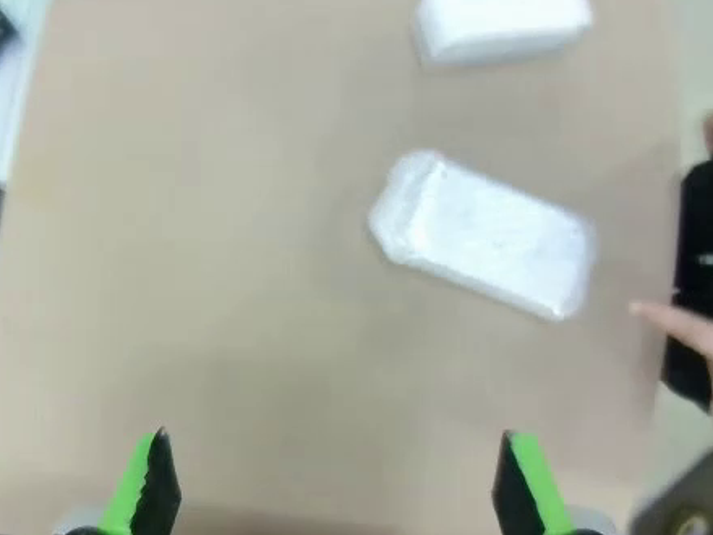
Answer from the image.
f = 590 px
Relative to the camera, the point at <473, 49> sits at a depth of 446 mm.
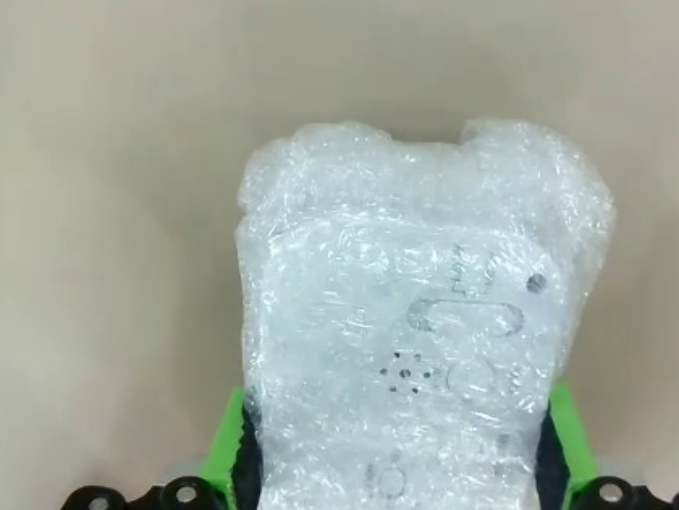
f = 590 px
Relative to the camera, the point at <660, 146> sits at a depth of 156 mm.
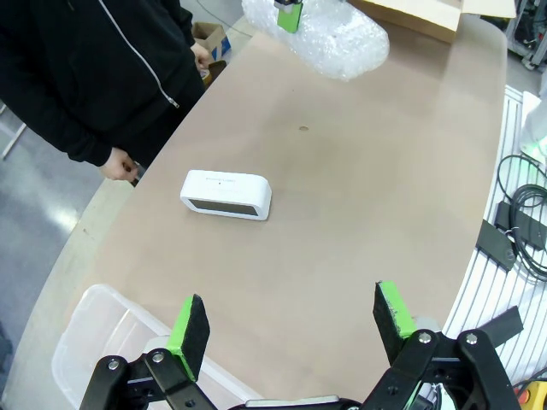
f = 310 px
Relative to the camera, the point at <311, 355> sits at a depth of 416 mm.
